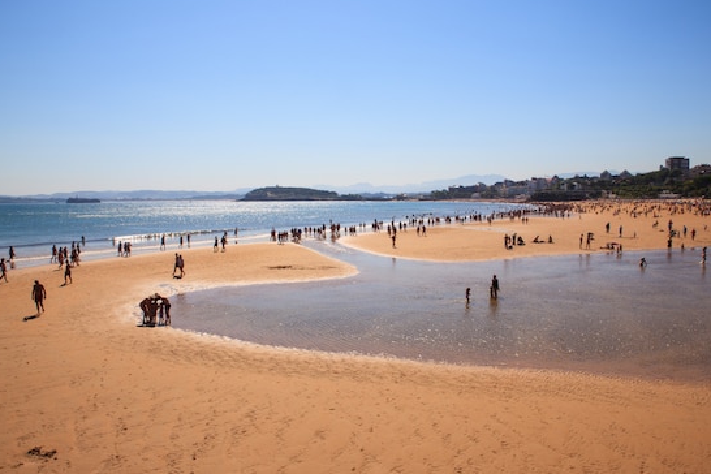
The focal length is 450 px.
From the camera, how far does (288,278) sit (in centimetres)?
2692

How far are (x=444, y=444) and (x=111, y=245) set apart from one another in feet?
168

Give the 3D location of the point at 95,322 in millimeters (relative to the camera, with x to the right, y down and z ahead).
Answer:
(-9657, 3195, 16962)

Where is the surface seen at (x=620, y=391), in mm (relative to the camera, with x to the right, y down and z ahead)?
(6222, 3625, 10162)

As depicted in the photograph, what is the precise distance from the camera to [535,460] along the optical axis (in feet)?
23.6

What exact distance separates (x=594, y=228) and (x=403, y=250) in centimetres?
3105

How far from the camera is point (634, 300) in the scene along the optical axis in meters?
19.8

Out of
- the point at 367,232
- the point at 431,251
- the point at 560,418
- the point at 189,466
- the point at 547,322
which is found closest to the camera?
the point at 189,466

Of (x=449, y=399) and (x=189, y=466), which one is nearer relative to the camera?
(x=189, y=466)

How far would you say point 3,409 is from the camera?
9.24 metres

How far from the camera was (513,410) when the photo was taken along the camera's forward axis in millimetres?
9057

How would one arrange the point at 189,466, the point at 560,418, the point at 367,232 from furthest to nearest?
1. the point at 367,232
2. the point at 560,418
3. the point at 189,466

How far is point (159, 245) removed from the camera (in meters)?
49.8

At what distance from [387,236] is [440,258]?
2036cm

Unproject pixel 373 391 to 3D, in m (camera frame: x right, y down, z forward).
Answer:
(0.41, 3.56, 10.19)

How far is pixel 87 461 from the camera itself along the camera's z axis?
736 centimetres

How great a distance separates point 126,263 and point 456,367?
28633 mm

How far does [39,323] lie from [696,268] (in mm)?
34911

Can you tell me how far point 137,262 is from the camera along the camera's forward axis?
33298 millimetres

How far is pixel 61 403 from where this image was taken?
9.59 metres

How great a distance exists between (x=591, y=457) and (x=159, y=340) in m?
12.6

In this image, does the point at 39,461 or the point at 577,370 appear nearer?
the point at 39,461
